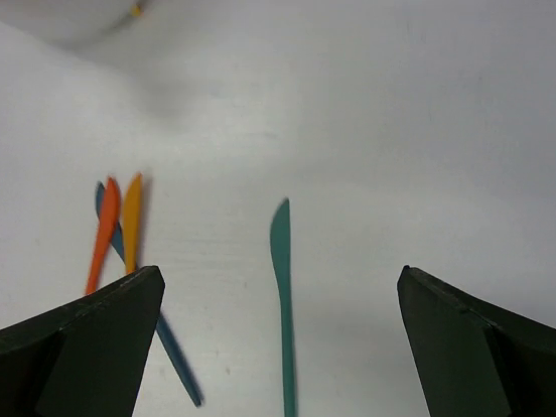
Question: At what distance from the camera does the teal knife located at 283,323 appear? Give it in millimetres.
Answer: It's roughly 288 mm from the lens.

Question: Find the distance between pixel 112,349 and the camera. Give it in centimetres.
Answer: It's roughly 10.6 cm from the lens.

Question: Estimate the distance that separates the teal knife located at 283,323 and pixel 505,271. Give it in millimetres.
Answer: I get 157 mm.

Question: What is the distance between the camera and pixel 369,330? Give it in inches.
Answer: Estimated at 11.0 in.

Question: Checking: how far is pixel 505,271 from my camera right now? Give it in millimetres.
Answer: It's 265 mm away.

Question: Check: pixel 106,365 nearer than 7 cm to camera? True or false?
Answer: false

